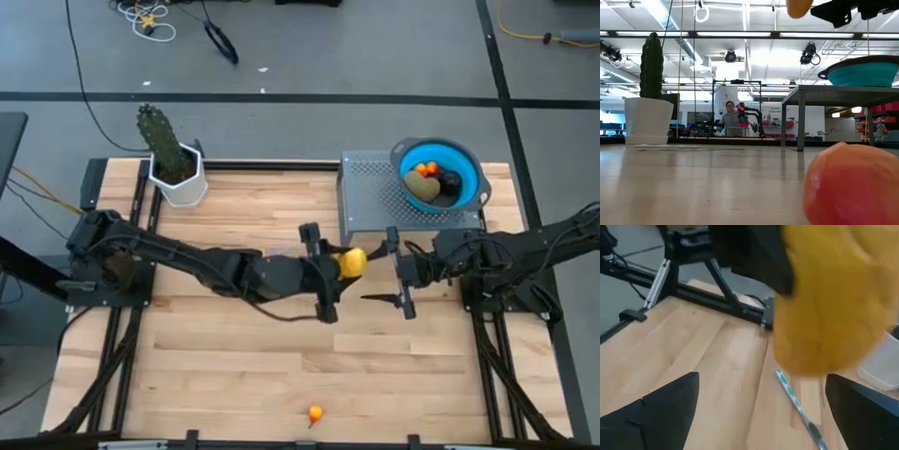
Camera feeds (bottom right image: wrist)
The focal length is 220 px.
The fruit at (842, 295) sits 85mm from the camera.
The fingertips would come level with the silver-bladed knife at (802, 417) after a forward move of 249mm.
The vertical component of the silver-bladed knife at (802, 417)'s offset from the gripper axis, in the wrist image, is 227mm down.
Taken left-right from the claw, the fruit at (842, 295) is located 27mm right.
